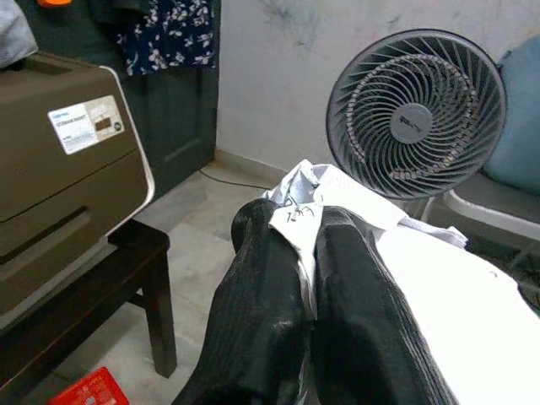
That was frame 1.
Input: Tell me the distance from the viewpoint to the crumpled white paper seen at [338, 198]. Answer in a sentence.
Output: Looking through the camera, the crumpled white paper seen at [338, 198] is about 95 mm away.
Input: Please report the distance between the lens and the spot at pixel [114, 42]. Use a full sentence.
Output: The distance between the camera and the spot at pixel [114, 42] comes out to 959 mm.
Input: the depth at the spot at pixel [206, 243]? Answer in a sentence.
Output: The distance from the camera to the spot at pixel [206, 243] is 1209 mm.
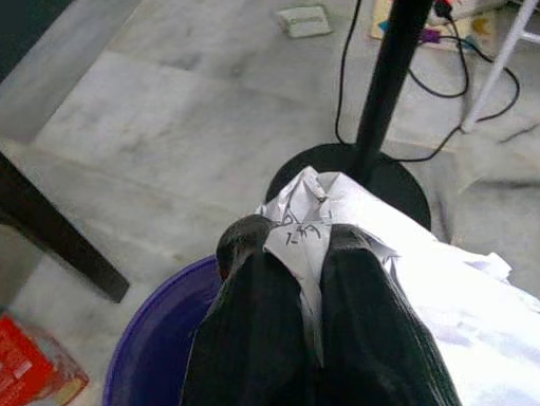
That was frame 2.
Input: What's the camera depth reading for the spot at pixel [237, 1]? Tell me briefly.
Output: The spot at pixel [237, 1] sits 1016 mm from the camera.
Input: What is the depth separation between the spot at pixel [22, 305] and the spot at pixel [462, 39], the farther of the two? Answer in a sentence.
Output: How much farther the spot at pixel [462, 39] is than the spot at pixel [22, 305] from the camera: 244 mm.
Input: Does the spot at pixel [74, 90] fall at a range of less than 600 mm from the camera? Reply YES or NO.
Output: NO
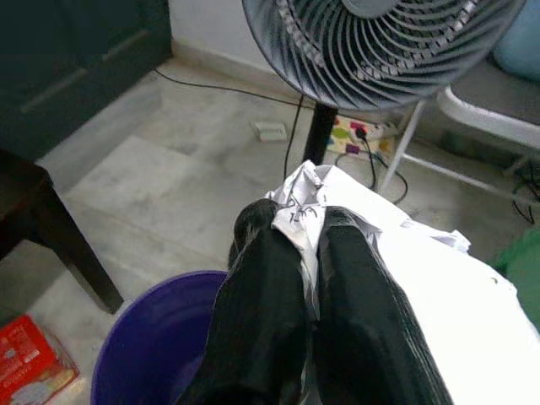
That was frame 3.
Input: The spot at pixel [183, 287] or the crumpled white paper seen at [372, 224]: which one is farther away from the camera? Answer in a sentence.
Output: Comparing the spot at pixel [183, 287] with the crumpled white paper seen at [372, 224], the object at greater depth is the spot at pixel [183, 287].
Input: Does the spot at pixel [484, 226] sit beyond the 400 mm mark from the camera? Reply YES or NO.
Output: YES
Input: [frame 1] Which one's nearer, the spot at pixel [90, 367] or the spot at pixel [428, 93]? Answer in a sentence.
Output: For the spot at pixel [90, 367] versus the spot at pixel [428, 93], closer to the camera is the spot at pixel [428, 93].
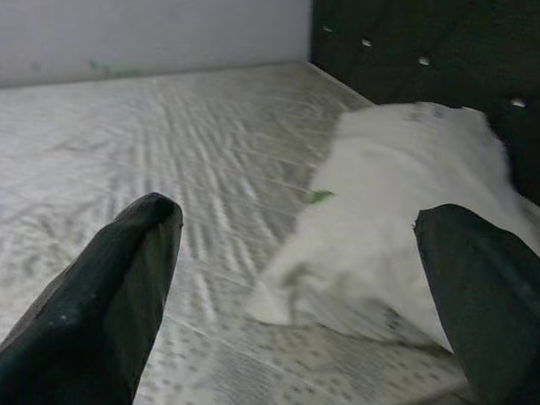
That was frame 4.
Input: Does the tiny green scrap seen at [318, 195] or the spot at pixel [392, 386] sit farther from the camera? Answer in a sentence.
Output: Between the spot at pixel [392, 386] and the tiny green scrap seen at [318, 195], the one that lies farther from the camera is the tiny green scrap seen at [318, 195].
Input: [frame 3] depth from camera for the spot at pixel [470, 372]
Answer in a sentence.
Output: Along the camera's viewing axis, the spot at pixel [470, 372] is 73 mm out.
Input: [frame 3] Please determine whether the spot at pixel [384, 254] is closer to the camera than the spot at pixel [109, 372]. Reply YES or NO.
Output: YES
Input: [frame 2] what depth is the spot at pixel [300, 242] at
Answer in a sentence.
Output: The depth at the spot at pixel [300, 242] is 74 mm.
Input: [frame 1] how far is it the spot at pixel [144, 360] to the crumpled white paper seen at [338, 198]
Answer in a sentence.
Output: As the crow flies, the spot at pixel [144, 360] to the crumpled white paper seen at [338, 198] is 917 mm.
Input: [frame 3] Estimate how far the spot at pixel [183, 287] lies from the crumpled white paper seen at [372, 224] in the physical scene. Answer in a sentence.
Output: Taking depth into account, the crumpled white paper seen at [372, 224] and the spot at pixel [183, 287] are 479 mm apart.
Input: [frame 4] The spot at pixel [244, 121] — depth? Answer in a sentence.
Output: The spot at pixel [244, 121] lies at roughly 1041 mm from the camera.
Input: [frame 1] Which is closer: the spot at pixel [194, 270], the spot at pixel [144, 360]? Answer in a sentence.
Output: Between the spot at pixel [194, 270] and the spot at pixel [144, 360], the lens is nearest to the spot at pixel [144, 360].
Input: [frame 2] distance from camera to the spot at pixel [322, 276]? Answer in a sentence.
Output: From where the picture was taken, the spot at pixel [322, 276] is about 70 mm away.
